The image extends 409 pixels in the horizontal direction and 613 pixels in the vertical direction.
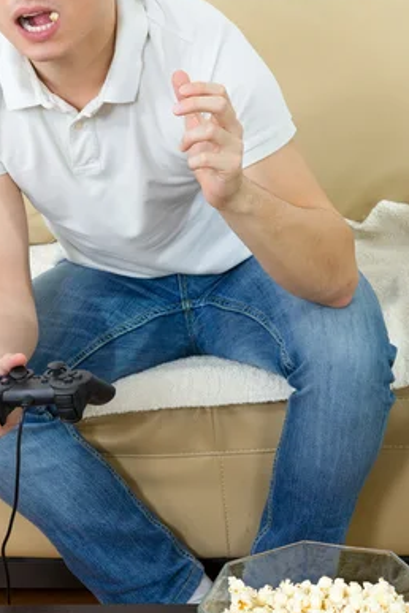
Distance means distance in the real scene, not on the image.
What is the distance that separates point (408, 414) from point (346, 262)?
241 millimetres

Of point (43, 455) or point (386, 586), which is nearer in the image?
point (386, 586)

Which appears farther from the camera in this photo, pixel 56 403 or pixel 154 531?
pixel 154 531

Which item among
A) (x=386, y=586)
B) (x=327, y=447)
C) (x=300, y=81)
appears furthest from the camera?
(x=300, y=81)

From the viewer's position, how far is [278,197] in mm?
1432

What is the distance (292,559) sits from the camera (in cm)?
105

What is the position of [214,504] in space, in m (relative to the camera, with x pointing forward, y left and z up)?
(1.63, -0.01, -0.26)

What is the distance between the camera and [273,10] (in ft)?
6.48

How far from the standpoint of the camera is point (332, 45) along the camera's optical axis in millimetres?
1945

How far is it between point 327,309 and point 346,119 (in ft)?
1.66

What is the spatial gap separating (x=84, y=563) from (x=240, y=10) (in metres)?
0.94

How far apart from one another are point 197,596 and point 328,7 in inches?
38.4

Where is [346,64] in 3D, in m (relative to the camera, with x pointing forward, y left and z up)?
(1.93, -0.23, 0.39)

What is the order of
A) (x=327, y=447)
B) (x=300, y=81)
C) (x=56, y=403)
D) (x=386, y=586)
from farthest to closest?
(x=300, y=81)
(x=327, y=447)
(x=56, y=403)
(x=386, y=586)

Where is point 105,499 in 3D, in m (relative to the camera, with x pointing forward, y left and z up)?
(1.53, 0.12, -0.24)

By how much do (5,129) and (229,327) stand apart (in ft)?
1.27

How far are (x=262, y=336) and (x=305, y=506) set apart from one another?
0.73 feet

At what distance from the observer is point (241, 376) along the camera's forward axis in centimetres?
157

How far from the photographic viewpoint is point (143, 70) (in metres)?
1.53

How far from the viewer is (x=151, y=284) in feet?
5.45

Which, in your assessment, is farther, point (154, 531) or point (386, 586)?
point (154, 531)

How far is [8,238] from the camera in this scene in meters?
1.56

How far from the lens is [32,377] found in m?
1.26
